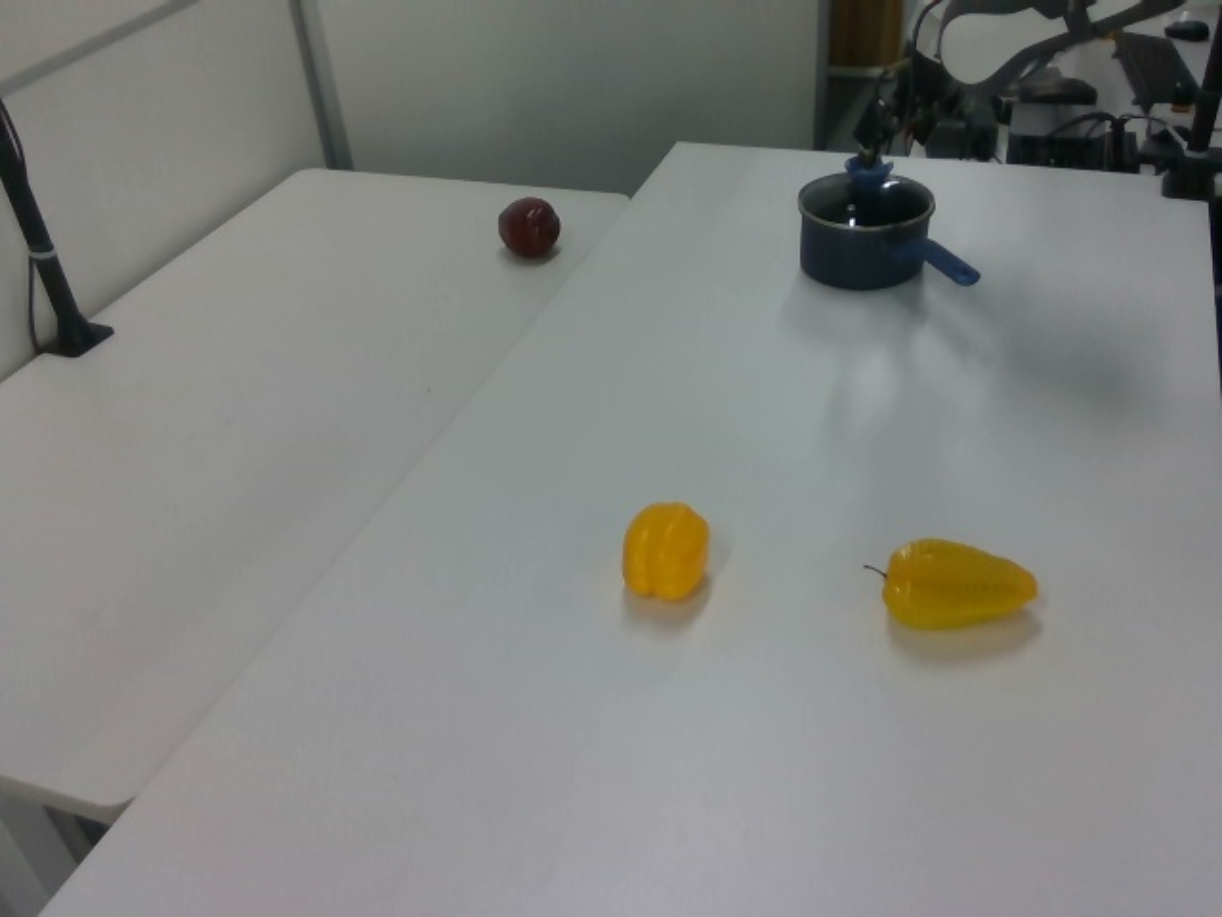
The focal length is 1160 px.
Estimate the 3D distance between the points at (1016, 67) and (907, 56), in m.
0.215
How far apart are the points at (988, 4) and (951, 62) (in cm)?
6.2
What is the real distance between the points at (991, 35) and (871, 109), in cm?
24.7
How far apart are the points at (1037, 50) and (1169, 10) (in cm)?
11.6
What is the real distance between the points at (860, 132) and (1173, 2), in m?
0.423
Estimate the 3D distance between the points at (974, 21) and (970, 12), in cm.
1.1
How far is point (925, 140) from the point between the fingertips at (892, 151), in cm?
4.5
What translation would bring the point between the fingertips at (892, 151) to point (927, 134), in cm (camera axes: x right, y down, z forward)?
4.2, -2.1, 0.0
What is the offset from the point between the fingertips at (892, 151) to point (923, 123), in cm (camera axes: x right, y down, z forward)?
3.7, -3.5, -0.3
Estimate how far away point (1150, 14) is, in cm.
101.0
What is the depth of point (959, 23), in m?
1.120
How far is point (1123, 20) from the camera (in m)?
1.019
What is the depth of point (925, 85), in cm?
130.6
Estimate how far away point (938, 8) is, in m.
1.228
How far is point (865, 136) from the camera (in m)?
1.367
